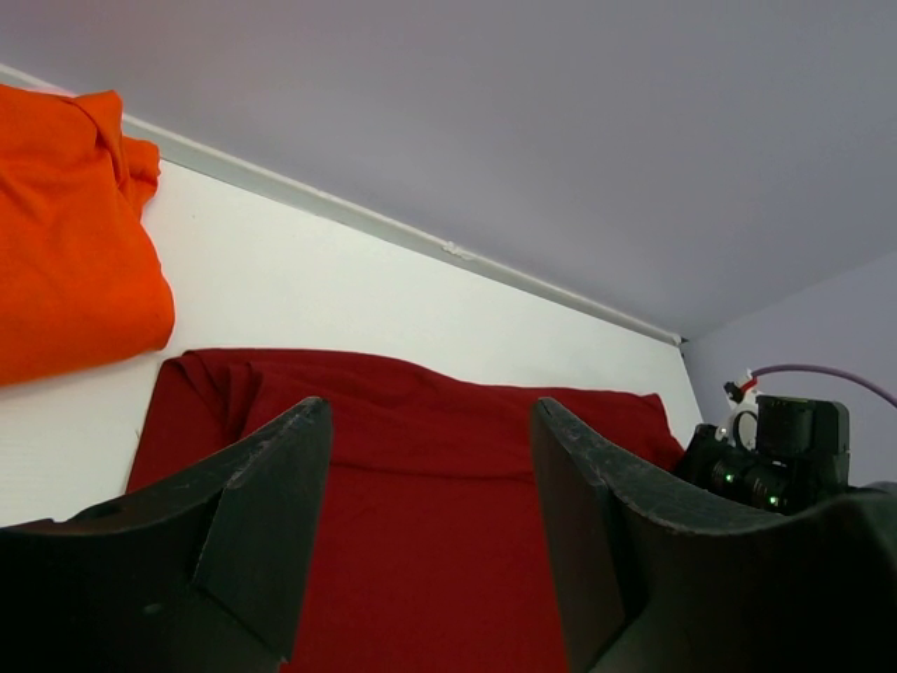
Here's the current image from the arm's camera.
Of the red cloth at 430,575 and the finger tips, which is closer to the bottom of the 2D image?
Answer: the red cloth at 430,575
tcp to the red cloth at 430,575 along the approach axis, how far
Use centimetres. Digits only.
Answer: 5.3
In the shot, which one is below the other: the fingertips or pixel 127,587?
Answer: pixel 127,587
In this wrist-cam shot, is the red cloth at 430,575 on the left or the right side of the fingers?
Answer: left
